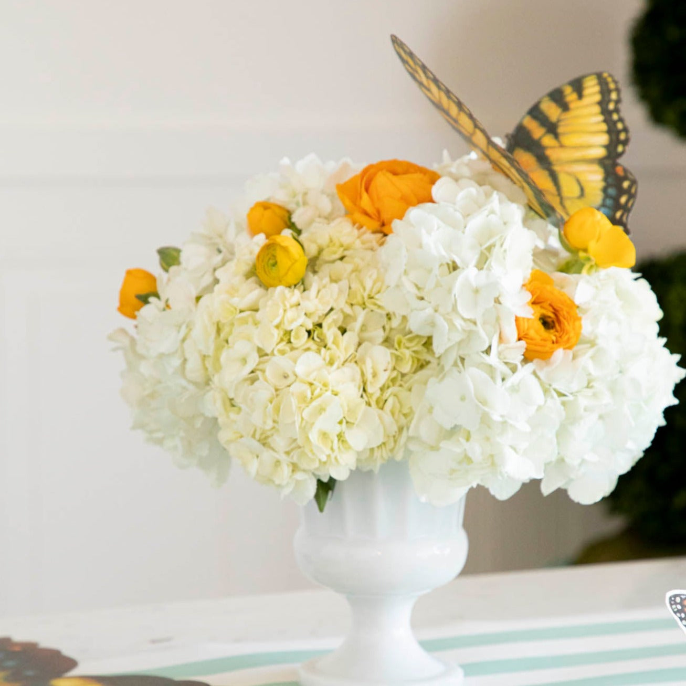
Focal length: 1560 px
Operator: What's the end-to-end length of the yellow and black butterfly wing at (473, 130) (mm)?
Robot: 135 mm
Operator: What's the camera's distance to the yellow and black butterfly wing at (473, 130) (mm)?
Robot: 842 mm
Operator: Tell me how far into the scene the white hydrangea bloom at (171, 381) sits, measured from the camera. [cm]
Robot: 87.5 cm
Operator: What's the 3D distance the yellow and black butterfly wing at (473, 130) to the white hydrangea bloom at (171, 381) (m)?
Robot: 0.218 m
